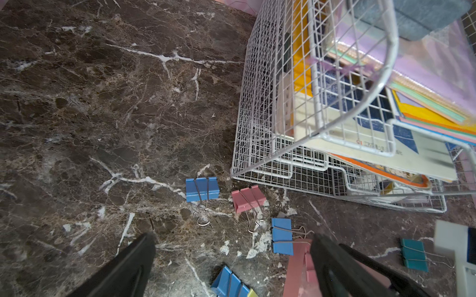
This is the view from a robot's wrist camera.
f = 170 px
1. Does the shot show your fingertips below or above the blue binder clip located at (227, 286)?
Above
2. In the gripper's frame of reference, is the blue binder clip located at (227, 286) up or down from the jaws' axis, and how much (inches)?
Down: 7.0 inches
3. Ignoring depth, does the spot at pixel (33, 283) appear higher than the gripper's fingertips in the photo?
Nope
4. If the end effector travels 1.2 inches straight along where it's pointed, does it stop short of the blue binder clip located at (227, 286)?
Yep
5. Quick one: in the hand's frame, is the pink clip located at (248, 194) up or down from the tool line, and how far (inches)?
Down: 4.1 inches
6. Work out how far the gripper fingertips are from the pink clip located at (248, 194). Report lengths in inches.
Around 7.5 inches
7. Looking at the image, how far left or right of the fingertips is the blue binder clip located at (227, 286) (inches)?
Left: 0.3 inches
